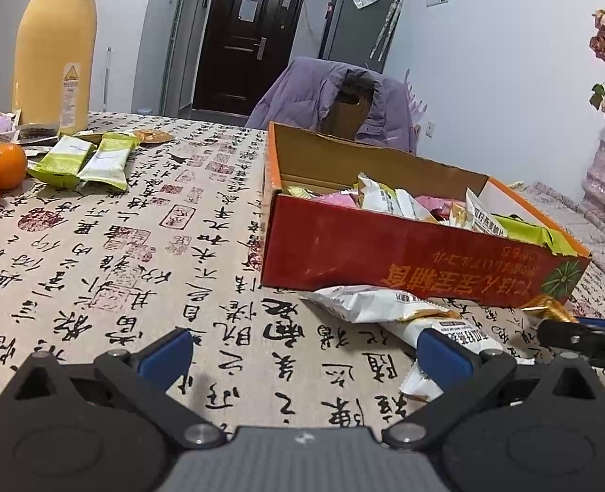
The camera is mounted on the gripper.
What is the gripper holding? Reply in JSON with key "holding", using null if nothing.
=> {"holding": null}
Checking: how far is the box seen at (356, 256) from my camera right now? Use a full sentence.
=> From the lens, the box seen at (356, 256) is about 23.7 cm away.
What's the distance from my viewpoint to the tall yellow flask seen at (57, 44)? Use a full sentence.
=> Relative to the camera, the tall yellow flask seen at (57, 44) sits at a depth of 34.7 cm.
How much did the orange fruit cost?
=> The photo doesn't show the price of the orange fruit, so I can't tell.
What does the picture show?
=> A gripper faces a table with a cloth covered in Chinese characters, holding an open red box of wrapped snacks, more packets, an orange fruit and a tall yellow container, with a jacket draped over a chair behind.
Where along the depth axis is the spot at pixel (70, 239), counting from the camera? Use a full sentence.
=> Seen from the camera, the spot at pixel (70, 239) lies at a depth of 23.4 cm.
